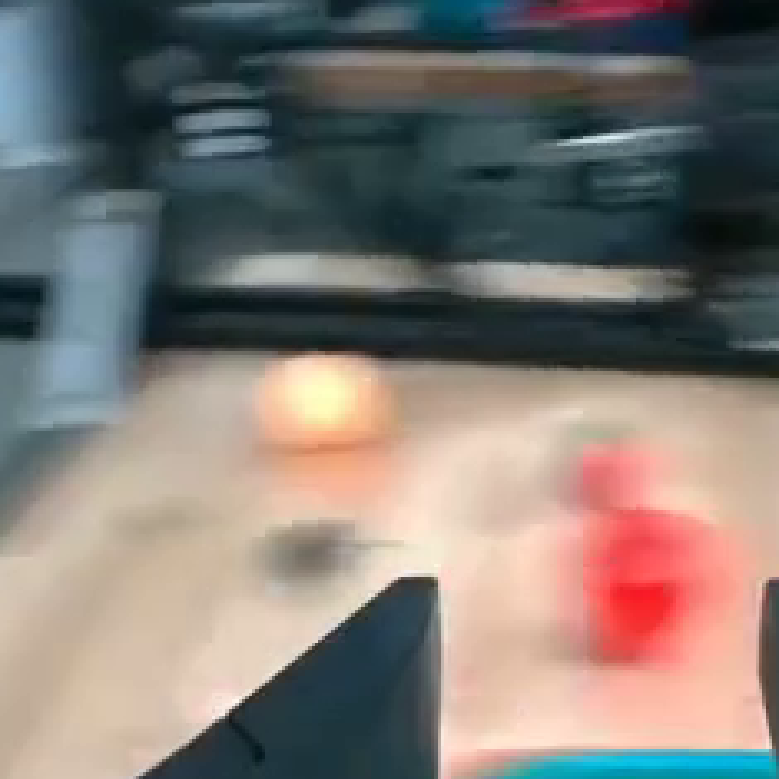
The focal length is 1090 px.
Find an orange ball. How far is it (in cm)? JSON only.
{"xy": [319, 392], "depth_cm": 60.3}
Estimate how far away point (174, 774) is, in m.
0.068
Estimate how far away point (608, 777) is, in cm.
27.0
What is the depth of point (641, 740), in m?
0.415
